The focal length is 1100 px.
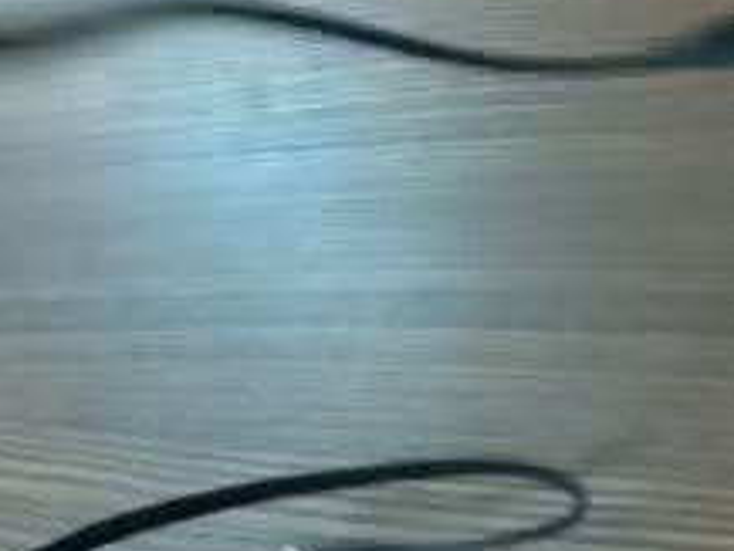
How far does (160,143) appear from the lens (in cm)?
42.8

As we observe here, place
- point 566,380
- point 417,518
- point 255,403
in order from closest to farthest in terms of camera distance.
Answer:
1. point 566,380
2. point 417,518
3. point 255,403

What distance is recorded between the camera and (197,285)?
16.63 inches

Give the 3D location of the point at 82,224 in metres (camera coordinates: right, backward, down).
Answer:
(-0.114, -0.447, -0.021)

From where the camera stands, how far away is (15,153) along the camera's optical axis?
461 mm

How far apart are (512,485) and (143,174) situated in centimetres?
18.6

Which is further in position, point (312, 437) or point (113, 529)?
point (113, 529)

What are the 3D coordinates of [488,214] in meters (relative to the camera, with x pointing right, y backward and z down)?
(0.041, -0.368, -0.021)

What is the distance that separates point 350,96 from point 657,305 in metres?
0.13

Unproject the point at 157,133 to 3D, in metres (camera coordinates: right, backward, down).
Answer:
(-0.081, -0.428, -0.056)

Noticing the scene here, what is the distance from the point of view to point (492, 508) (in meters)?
0.37

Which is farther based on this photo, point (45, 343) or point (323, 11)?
point (45, 343)

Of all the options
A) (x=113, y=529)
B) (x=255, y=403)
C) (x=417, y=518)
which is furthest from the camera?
(x=113, y=529)

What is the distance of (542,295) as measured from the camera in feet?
1.19

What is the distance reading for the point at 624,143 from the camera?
13.65 inches

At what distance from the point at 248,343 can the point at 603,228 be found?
0.14 metres

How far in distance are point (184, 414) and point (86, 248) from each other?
0.08 metres

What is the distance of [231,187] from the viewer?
414 mm

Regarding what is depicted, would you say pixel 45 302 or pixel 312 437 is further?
pixel 45 302

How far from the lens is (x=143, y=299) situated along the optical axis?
434 millimetres

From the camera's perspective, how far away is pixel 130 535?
17.44 inches

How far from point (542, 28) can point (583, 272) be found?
0.08 m

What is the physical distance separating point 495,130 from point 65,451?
22.3 centimetres
